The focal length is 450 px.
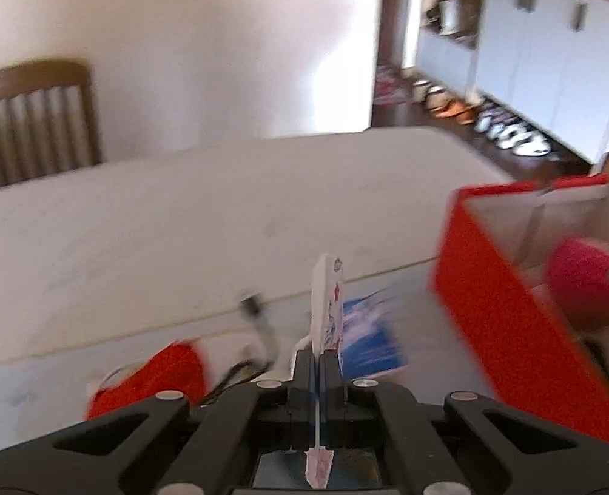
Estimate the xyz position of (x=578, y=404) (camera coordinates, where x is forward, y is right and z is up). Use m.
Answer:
(0.227, 0.166, -0.095)

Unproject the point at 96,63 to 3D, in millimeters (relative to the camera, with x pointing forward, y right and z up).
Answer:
(1055, -556, 490)

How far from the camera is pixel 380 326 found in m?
0.346

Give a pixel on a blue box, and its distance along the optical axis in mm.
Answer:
(371,340), 335 mm

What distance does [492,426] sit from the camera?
0.254 ft

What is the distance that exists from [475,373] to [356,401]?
0.926ft

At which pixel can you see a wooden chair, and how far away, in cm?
(16,122), 98.8 cm

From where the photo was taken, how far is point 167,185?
1.781ft

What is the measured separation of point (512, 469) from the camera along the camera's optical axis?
0.062 meters

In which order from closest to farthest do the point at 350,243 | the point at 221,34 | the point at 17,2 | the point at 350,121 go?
the point at 350,243 < the point at 17,2 < the point at 221,34 < the point at 350,121

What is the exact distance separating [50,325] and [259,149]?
1.197ft

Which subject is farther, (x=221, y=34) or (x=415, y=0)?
(x=415, y=0)

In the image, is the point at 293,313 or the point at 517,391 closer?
the point at 517,391

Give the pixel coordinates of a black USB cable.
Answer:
(259, 328)

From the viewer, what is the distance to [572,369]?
0.757 ft

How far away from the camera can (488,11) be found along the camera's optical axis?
2.227 metres

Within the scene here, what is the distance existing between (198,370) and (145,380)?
37 millimetres

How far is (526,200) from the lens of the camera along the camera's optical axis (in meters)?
0.377

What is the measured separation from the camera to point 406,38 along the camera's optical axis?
295.1cm

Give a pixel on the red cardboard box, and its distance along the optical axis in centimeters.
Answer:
(501,328), 30.7 centimeters

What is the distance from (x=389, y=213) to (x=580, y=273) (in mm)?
230

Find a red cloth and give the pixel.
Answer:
(165, 377)
